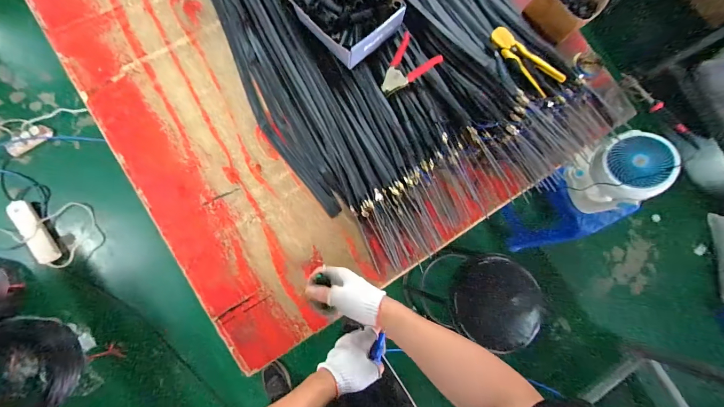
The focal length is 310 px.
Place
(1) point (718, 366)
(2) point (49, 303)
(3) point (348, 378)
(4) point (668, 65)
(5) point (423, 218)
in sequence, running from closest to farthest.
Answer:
(3) point (348, 378) < (5) point (423, 218) < (1) point (718, 366) < (2) point (49, 303) < (4) point (668, 65)

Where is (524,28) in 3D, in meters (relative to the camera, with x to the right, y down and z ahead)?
(0.442, -0.477, 0.857)

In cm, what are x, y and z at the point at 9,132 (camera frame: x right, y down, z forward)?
(-155.1, -31.2, 138.4)

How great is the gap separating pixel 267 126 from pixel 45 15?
56.5 cm

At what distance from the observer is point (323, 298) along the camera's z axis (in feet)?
1.74

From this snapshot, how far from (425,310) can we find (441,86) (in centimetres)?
93.3

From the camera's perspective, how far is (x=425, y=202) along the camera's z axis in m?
0.75

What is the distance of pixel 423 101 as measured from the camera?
2.507 feet

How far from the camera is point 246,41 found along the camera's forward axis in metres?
0.79

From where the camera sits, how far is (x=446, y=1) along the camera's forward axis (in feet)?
2.76

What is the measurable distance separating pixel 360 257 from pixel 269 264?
8.37 inches

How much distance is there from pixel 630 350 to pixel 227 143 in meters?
1.74

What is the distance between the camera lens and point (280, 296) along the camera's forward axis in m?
0.72

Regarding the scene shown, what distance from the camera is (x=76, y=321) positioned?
1329mm

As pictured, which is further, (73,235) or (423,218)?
(73,235)

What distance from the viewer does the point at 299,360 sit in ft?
4.29

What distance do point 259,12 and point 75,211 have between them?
1.28 m

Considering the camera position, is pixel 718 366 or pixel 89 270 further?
pixel 89 270

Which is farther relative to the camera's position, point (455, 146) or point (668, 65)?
point (668, 65)

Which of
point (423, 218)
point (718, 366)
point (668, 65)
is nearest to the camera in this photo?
point (423, 218)

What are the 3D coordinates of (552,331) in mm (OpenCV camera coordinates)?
(842, 568, 1389)

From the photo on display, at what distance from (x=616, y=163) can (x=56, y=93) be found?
2308 mm

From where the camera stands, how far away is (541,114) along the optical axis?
0.77 metres
